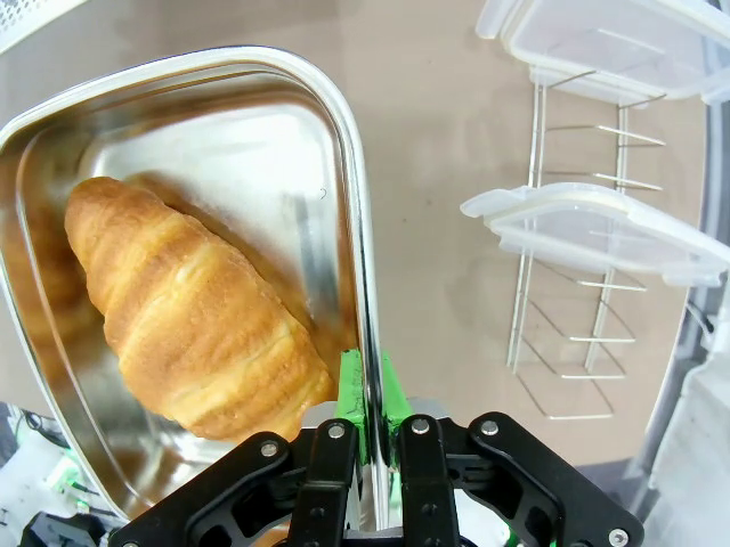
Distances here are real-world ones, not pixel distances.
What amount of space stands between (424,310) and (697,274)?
247 mm

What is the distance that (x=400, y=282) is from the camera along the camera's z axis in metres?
0.374

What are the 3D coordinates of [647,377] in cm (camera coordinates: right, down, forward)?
(32.2, 10.8, 39.1)

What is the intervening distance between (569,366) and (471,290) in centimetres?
14.1

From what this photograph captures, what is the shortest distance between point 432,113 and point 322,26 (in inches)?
4.88

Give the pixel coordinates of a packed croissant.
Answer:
(194, 332)

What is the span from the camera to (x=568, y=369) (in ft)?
1.284

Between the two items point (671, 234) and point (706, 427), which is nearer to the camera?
point (671, 234)

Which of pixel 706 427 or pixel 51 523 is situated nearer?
pixel 51 523

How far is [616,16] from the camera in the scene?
7.49 inches

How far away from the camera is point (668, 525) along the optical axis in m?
1.262

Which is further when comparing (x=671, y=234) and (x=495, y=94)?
(x=495, y=94)

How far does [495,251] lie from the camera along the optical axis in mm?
362

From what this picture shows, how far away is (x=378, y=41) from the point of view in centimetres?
31.4

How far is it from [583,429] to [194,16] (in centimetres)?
59.4

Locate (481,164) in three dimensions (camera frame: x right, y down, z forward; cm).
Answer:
(10.0, -10.3, 34.1)

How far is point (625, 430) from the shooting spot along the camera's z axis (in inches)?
16.26

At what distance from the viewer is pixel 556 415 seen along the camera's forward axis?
1.341 ft
